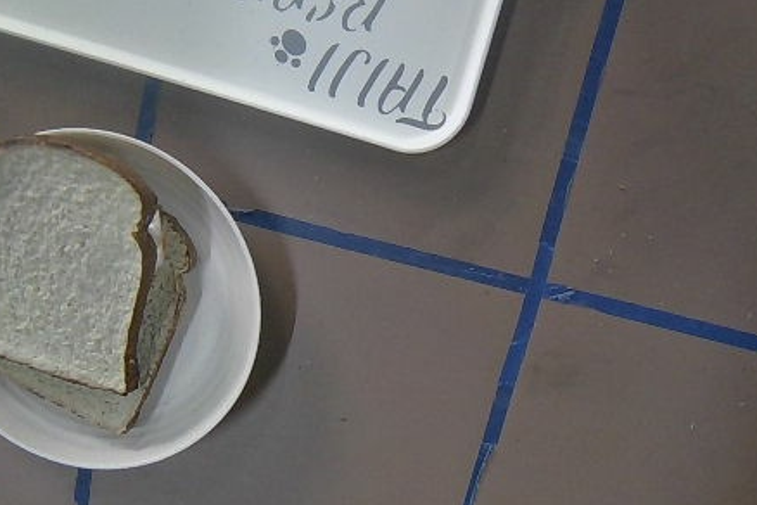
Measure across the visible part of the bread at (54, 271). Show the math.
Physical size ≈ 13.1 cm
Opposite edges: (41, 373), (72, 146)
Size in the image = √((72 - 41)² + (373 - 146)²) = 229 px
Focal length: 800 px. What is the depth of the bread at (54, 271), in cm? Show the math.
Distance from the camera = focal length · physical size / size in the image = 800 · 13.1 / 229 = 45.8 cm
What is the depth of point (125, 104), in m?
0.466
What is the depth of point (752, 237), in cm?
47.0
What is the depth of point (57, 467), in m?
0.515
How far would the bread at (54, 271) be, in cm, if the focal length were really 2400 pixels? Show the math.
Distance from the camera = focal length · physical size / size in the image = 2400 · 13.1 / 229 = 137.3 cm
